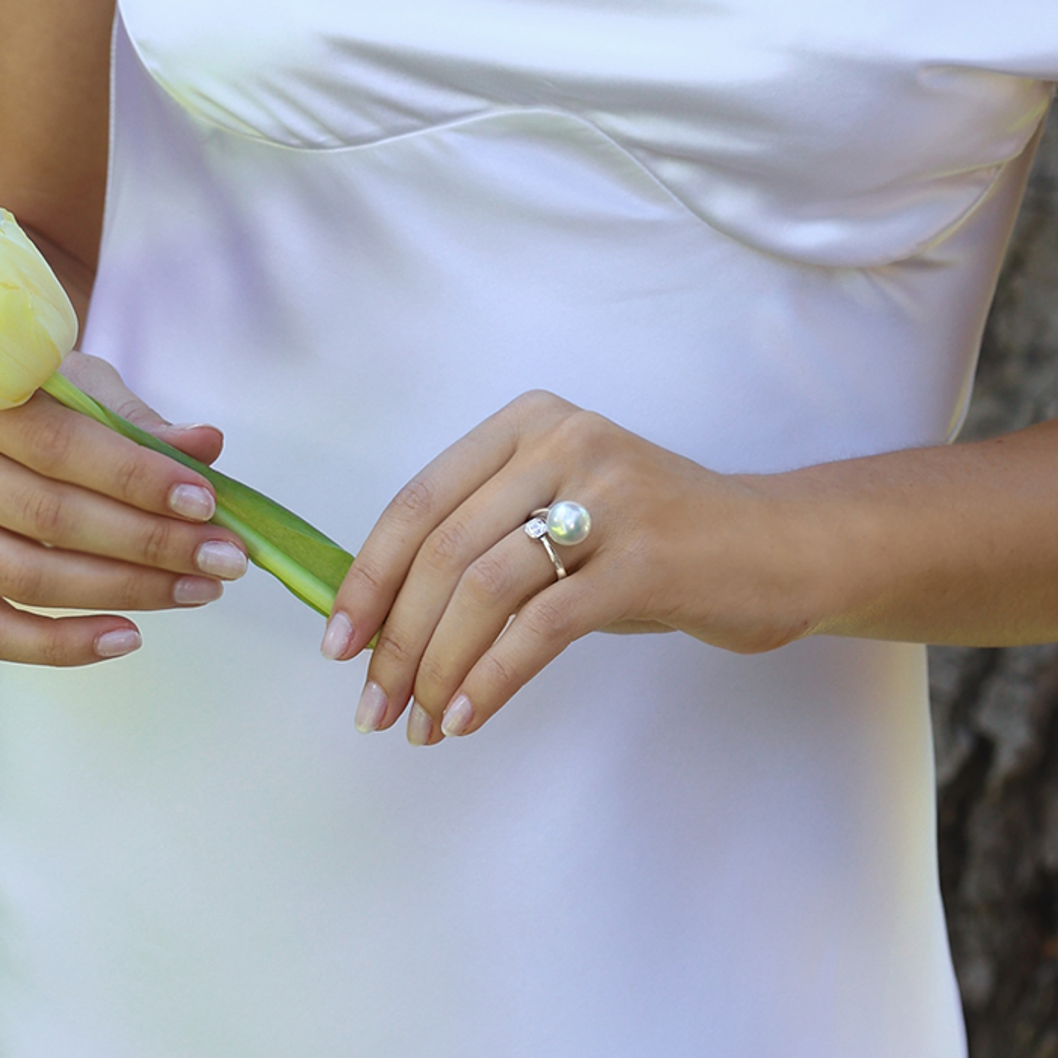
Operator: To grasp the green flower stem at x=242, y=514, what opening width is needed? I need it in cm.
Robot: 0.9 centimetres
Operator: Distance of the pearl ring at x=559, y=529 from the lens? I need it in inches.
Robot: 15.2 inches
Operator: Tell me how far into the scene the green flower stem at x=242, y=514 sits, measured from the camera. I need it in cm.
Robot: 41.4 centimetres
